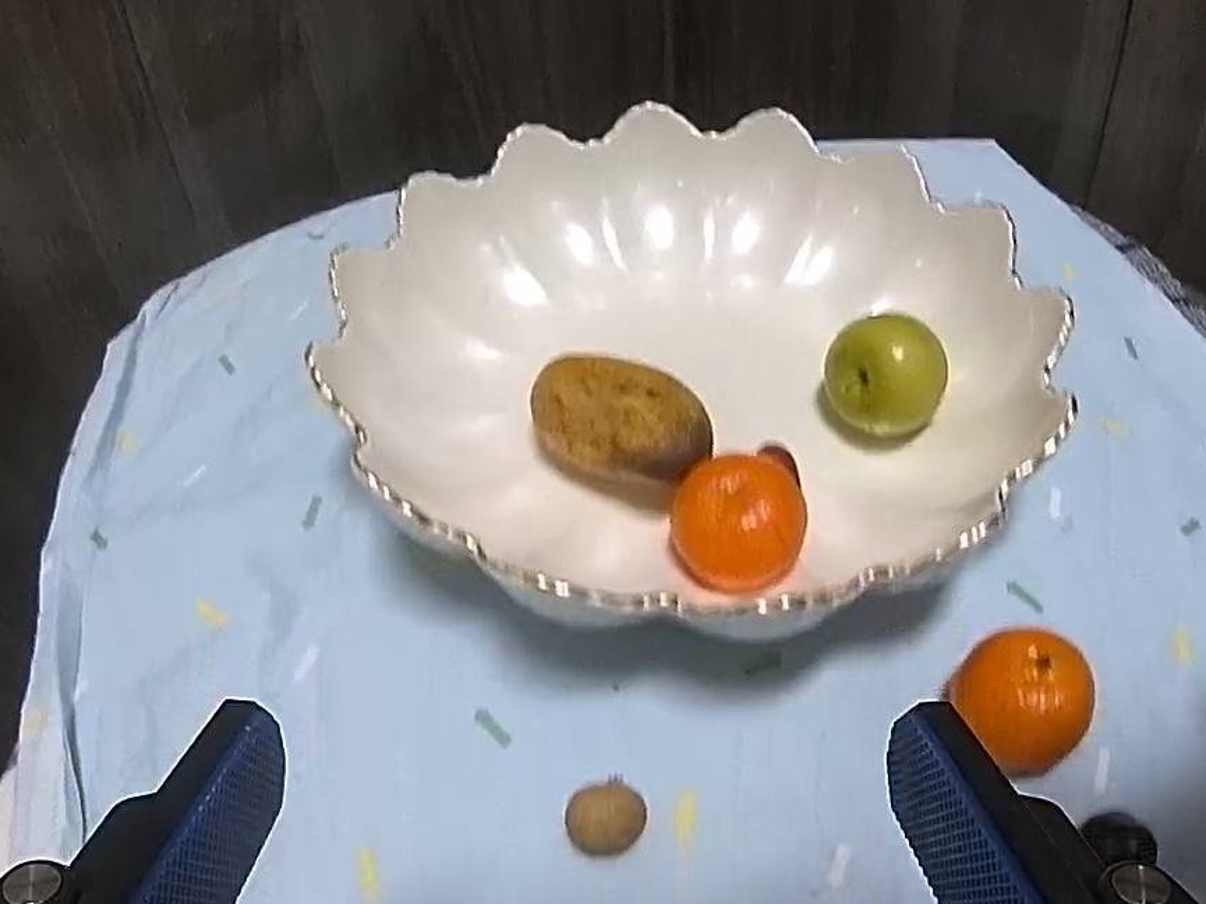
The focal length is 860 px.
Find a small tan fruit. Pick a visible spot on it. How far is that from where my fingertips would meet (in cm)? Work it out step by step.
Where the fingertips would meet: at (581, 697), depth ≈ 13.1 cm
Small tan fruit: at (605, 818), depth ≈ 22.5 cm
Forward = object depth - fingertip depth = 22.5 - 13.1 = 9.4 cm
Right of the fingertips ≈ 0.7 cm
Down from the fingertips ≈ 6.1 cm
Distance = sqrt(forward^2 + right^2 + down^2) = sqrt(9.4^2 + 0.7^2 + 6.1^2) = 11.2 cm
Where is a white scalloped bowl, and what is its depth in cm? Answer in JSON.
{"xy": [458, 310], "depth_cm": 36.7}
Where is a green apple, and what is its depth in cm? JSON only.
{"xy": [887, 377], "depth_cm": 29.9}
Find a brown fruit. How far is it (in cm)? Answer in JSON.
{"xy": [616, 415], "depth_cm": 29.3}
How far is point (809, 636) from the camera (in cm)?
27.7
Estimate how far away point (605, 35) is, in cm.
63.4
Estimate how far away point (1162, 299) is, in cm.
36.2
